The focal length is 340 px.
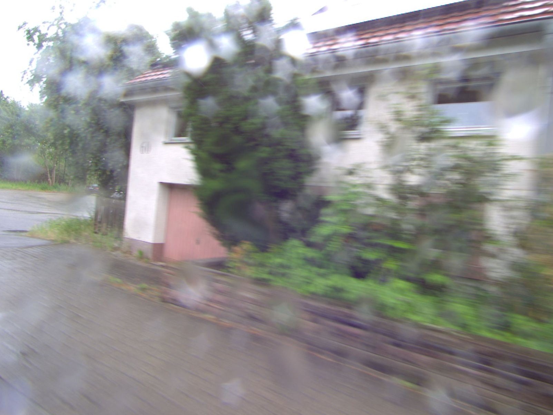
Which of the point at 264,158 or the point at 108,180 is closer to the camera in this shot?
the point at 264,158

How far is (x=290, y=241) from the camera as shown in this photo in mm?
5395

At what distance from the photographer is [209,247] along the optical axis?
7919mm

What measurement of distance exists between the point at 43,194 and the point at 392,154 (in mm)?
35371

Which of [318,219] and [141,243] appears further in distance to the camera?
[141,243]

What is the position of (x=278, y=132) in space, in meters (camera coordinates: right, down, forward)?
(0.03, -0.92, 4.37)

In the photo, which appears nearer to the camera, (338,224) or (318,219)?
(338,224)

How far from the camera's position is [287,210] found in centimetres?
535

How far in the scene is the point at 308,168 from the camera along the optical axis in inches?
186

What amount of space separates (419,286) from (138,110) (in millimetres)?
8301

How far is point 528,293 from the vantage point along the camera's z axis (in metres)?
3.38

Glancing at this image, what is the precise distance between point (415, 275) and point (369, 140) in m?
2.58

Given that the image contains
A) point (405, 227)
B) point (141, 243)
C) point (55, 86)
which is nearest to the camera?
point (405, 227)

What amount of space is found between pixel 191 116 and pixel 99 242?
646 cm

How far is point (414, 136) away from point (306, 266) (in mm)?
2075

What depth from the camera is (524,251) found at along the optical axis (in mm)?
3567

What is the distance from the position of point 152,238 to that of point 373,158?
5.84 meters

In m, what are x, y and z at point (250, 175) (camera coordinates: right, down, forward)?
(-0.34, -0.41, 4.51)

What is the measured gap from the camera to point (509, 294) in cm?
352

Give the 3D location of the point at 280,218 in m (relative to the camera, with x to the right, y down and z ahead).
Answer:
(0.06, 0.16, 5.21)

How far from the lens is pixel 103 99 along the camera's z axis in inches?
388

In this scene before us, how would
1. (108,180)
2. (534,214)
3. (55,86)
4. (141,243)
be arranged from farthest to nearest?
(108,180) > (55,86) > (141,243) > (534,214)

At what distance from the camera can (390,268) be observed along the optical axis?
11.8ft
